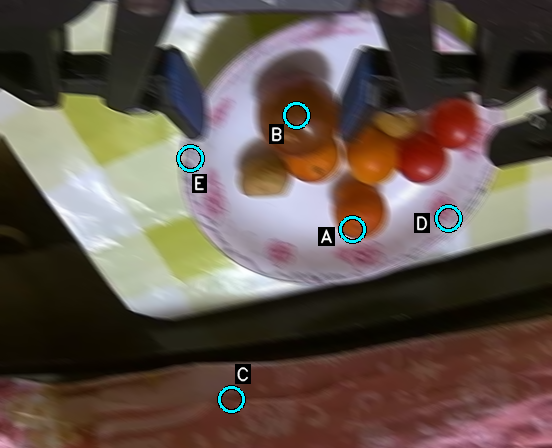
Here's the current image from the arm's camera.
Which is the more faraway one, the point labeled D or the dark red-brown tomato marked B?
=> the point labeled D
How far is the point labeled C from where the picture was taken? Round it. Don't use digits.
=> twelve inches
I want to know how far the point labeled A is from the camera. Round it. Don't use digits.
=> ten inches
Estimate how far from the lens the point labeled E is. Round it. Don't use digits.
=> eight inches
